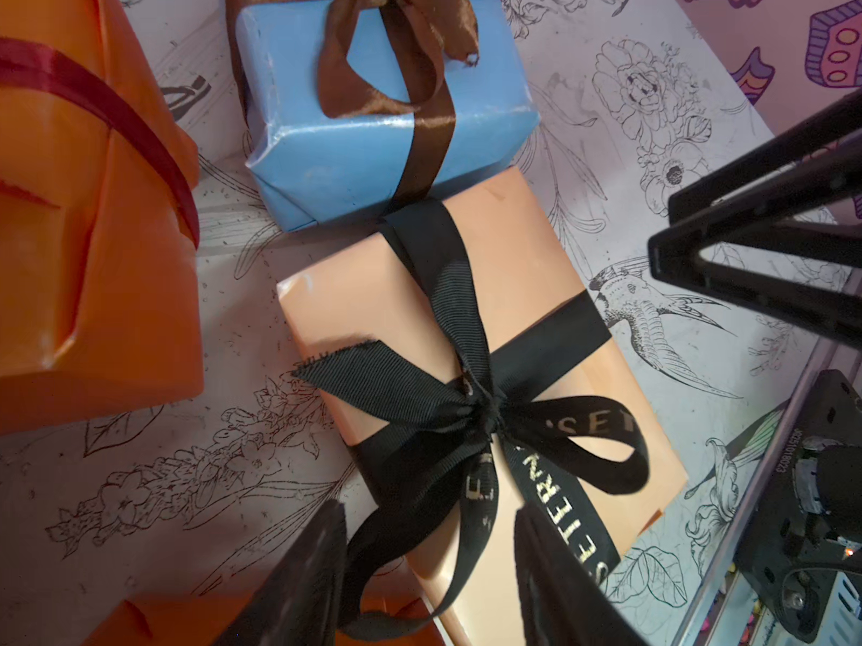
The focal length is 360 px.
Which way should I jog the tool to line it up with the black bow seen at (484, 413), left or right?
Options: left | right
right
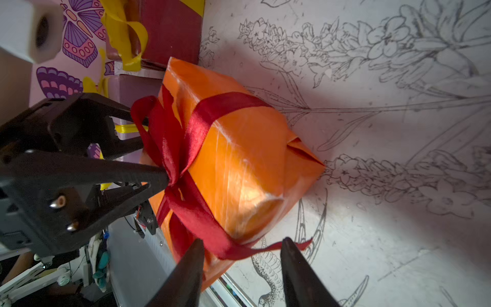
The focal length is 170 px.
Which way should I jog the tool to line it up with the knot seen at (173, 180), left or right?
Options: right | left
left
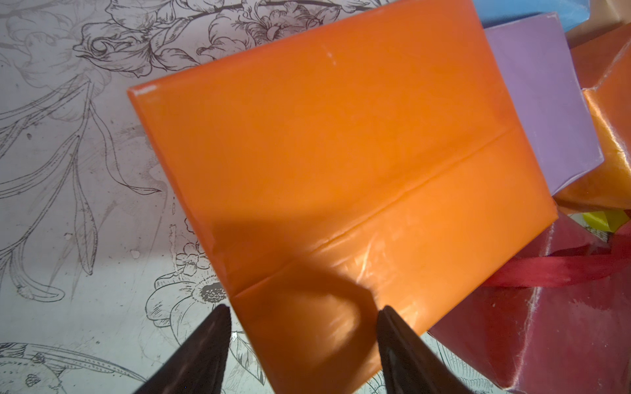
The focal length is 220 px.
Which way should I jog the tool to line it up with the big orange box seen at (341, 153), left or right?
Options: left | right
right
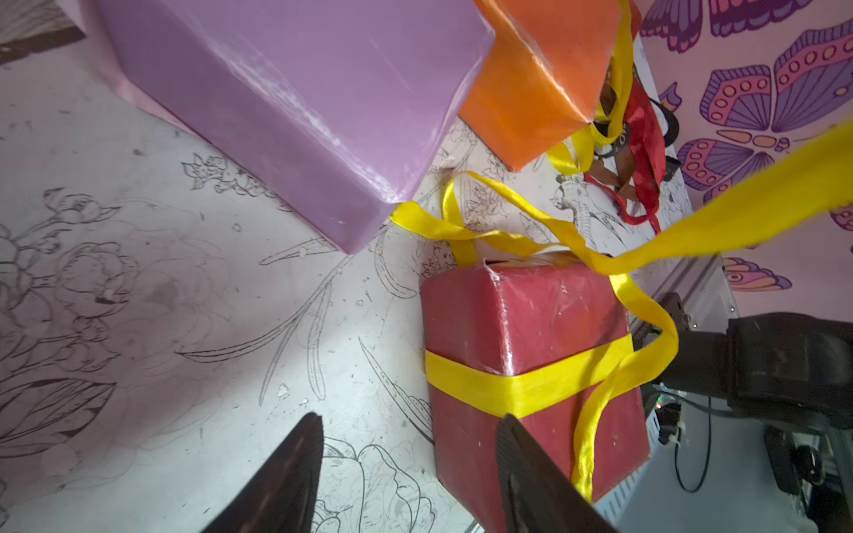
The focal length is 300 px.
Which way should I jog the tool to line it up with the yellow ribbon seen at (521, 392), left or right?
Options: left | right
right
